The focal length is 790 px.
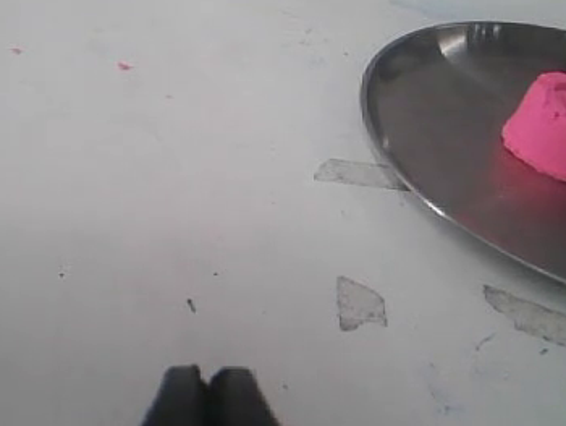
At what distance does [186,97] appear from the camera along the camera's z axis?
0.43 m

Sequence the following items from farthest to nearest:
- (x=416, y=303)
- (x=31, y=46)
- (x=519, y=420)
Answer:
1. (x=31, y=46)
2. (x=416, y=303)
3. (x=519, y=420)

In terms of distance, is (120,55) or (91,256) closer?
(91,256)

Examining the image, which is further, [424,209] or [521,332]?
[424,209]

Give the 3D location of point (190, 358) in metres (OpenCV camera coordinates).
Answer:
(-0.034, 0.053, 0.290)

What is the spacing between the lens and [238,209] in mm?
367

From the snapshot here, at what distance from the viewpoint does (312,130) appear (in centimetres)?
43.4

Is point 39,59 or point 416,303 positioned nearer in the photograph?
point 416,303

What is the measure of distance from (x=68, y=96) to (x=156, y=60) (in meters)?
0.07

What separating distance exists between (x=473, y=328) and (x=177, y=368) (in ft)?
0.41

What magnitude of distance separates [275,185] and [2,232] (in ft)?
0.44

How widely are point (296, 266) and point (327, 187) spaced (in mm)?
66

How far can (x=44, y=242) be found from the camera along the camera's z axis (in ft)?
1.06

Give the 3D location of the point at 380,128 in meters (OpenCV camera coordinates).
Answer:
(0.052, -0.045, 0.435)

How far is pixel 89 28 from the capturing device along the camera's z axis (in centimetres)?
47.9

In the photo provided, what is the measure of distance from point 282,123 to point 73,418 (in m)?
0.22

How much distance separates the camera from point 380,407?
291mm

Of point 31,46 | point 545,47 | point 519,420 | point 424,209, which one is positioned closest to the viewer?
point 519,420

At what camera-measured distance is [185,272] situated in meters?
0.33

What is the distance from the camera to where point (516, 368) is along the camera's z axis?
1.060 feet

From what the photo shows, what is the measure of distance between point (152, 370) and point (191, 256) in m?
0.07

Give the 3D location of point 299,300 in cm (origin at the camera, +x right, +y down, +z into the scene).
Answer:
(0.7, 3.6, 32.7)

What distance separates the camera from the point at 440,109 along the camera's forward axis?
470 millimetres
